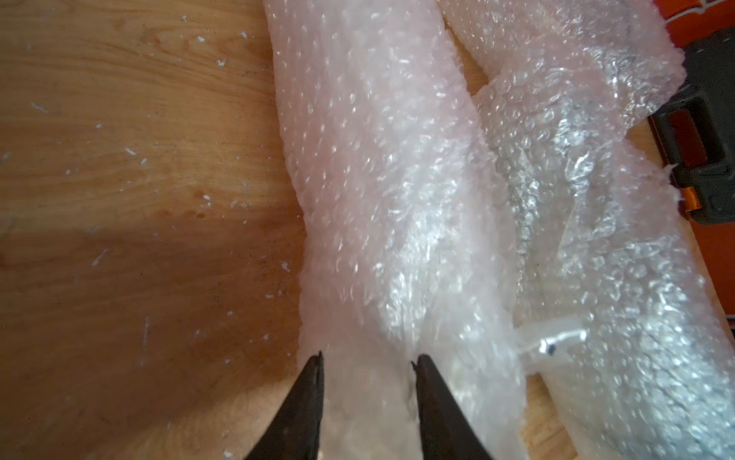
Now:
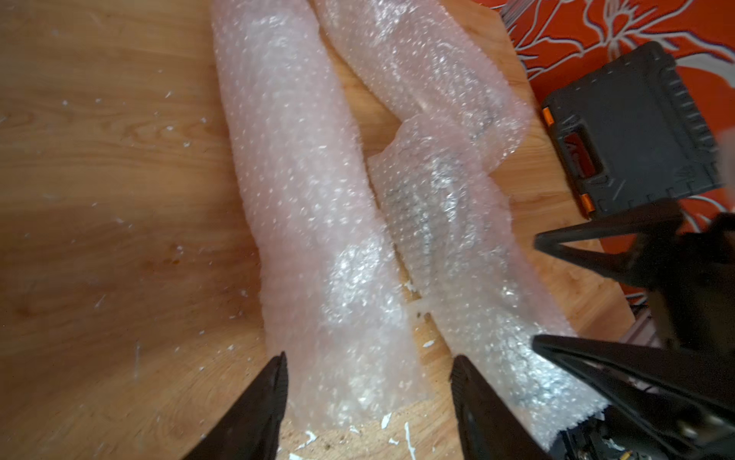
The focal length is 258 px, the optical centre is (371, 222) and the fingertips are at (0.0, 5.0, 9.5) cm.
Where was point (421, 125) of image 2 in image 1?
[549, 50]
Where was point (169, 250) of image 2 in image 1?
[192, 198]
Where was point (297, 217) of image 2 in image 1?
[359, 173]
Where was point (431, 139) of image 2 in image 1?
[563, 71]
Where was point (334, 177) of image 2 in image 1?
[419, 113]
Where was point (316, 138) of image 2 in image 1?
[395, 47]
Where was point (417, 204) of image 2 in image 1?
[524, 168]
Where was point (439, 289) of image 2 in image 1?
[539, 289]
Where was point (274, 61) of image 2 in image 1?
out of view
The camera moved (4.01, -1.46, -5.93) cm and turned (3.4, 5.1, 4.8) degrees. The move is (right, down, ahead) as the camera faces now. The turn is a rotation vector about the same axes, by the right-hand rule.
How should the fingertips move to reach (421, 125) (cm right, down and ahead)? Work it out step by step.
Match in image 1: (549, 50)
Lens distortion: small
With the camera's turn undone = (549, 50) rotated by (-3.4, -5.1, -4.8) degrees = (499, 67)
Parallax in x = 499 - 421 = 78 px
Pixels from centre = 499 - 371 = 128 px
Depth = (focal length * move right - pixels from centre * move ahead) / parallax = (258 * 4.01 - 128 * (-5.93)) / 78 = (1034.58 - (-759.04)) / 78 = 1793.62 / 78 = 23.0 cm
Right of the camera ≈ 4.5 cm
Down from the camera ≈ -8.1 cm
From the fingertips = (right, down, depth) - fingertips = (4.5, -8.1, 23.0) - (0.0, 5.0, 9.5) = (4.5, -13.1, 13.5) cm
Between the fingers? no
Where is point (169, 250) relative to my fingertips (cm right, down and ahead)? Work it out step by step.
Match in image 1: (192, 198)
Lens distortion: small, but non-square pixels can throw off triangulation
Depth by eye ≈ 19.2 cm
Right of the camera ≈ -15.1 cm
Down from the camera ≈ 1.9 cm
From the fingertips = (right, down, depth) - fingertips = (-15.1, 1.9, 19.2) - (0.0, 5.0, 9.5) = (-15.1, -3.1, 9.7) cm
Between the fingers? no
